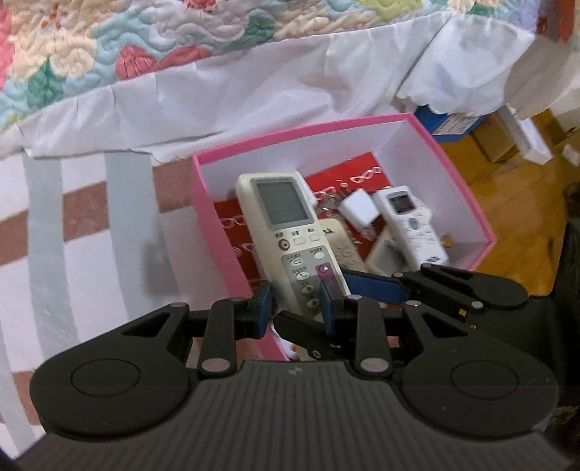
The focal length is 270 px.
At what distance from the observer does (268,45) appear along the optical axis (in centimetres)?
25.4

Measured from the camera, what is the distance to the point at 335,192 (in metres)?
0.35

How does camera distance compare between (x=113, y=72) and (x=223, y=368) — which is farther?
(x=113, y=72)

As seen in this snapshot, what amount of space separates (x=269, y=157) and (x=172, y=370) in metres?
0.23

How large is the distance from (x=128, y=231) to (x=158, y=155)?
0.10 metres

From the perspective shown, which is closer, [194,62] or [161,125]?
[194,62]

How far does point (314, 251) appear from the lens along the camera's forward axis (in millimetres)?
168

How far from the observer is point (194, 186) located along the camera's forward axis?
23.0 centimetres

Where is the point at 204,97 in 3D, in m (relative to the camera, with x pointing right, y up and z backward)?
(-0.102, 0.150, -0.283)

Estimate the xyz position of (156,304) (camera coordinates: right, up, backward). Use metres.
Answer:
(-0.141, -0.082, -0.253)

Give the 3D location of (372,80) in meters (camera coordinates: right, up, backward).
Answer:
(0.114, 0.207, -0.339)

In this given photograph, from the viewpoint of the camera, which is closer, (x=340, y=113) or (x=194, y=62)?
(x=194, y=62)

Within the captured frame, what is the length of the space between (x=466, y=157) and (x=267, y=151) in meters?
0.55

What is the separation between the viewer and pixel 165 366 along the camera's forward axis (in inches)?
2.26

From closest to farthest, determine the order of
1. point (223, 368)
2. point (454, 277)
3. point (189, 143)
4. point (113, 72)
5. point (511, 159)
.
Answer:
point (223, 368) < point (454, 277) < point (113, 72) < point (189, 143) < point (511, 159)

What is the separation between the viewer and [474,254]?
28.6 centimetres

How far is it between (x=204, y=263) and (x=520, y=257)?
0.67 meters

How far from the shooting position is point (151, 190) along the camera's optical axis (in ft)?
0.98

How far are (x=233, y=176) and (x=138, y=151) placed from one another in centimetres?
16.0

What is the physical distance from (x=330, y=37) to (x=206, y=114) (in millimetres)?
178

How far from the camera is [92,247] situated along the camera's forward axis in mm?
253

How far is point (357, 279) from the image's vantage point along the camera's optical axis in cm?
17.9

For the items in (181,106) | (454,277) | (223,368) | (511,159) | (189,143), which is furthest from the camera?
(511,159)
